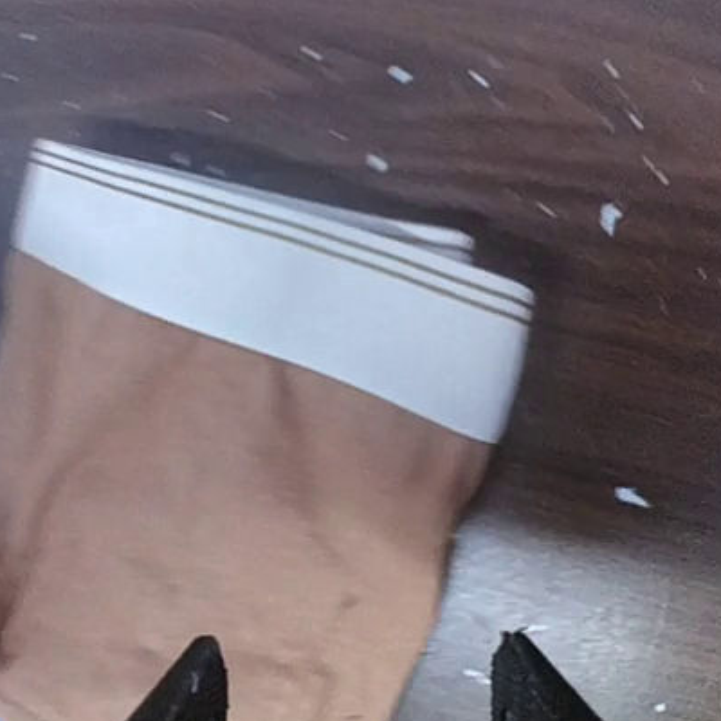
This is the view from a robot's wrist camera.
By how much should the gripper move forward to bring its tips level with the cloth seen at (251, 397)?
3.0 in ahead.
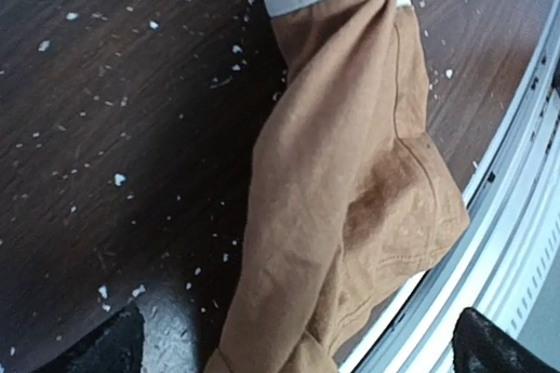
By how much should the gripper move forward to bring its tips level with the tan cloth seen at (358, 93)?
1.6 in ahead.
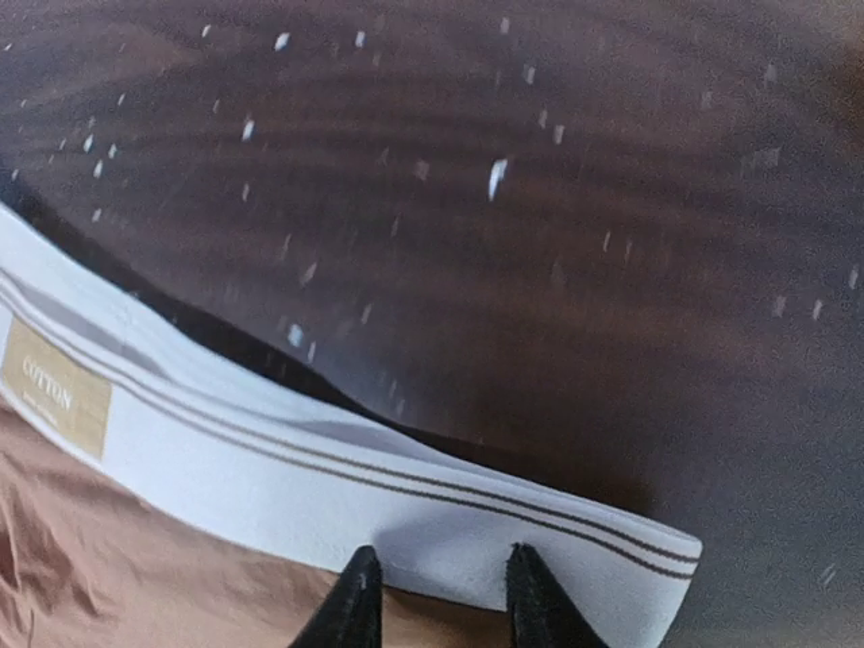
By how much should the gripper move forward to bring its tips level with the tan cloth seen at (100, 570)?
0.2 in ahead.
